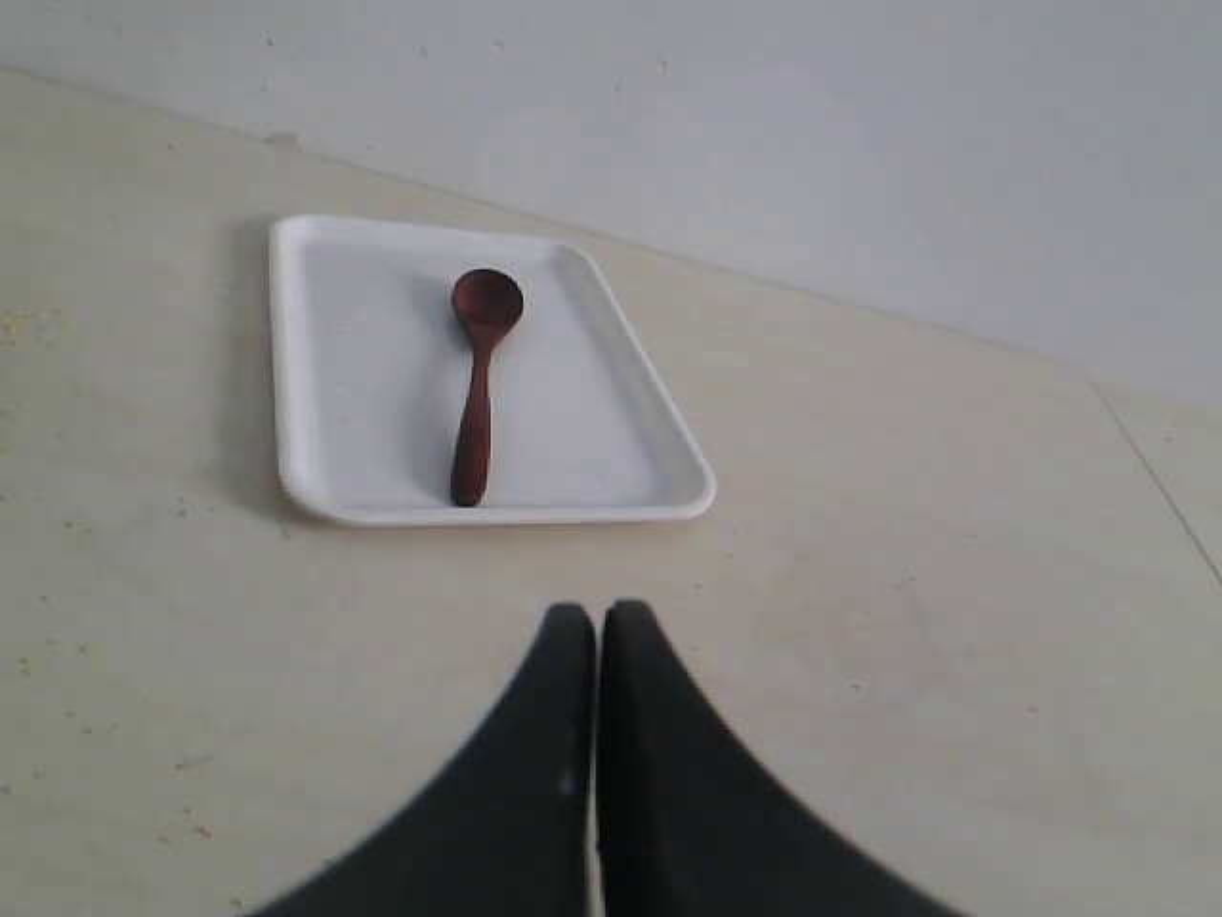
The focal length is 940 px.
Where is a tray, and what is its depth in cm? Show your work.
Position in the image: (371, 354)
Edges: (275, 370), (653, 370)
Size in the image = 653 − 275 = 378 px
Real size ≈ 19.8 cm
Distance = focal length × real size / size in the image = 940 × 19.8 / 378 = 49.2 cm
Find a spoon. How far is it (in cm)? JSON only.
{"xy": [485, 297], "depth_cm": 52.7}
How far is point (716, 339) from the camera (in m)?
0.595
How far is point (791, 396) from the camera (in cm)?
56.2
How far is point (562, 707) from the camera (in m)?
0.089
